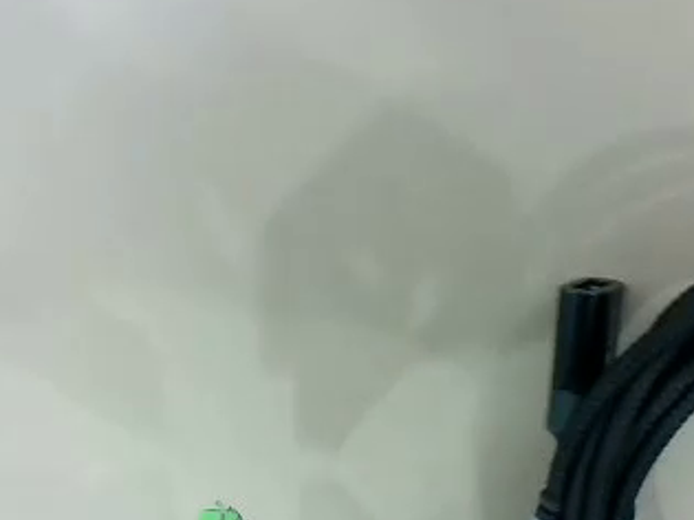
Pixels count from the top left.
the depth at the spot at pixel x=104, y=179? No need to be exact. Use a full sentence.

Looking through the camera, the spot at pixel x=104, y=179 is about 168 mm away.

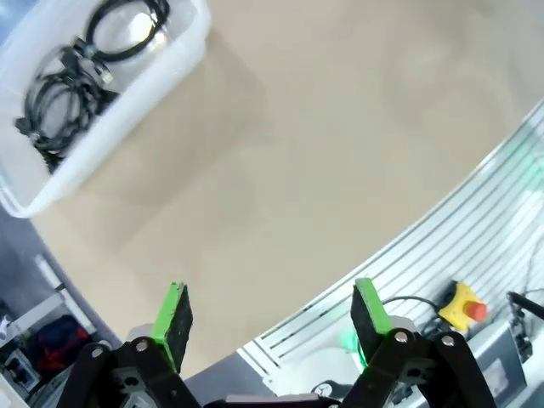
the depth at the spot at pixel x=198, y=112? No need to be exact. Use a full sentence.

Looking through the camera, the spot at pixel x=198, y=112 is about 379 mm away.

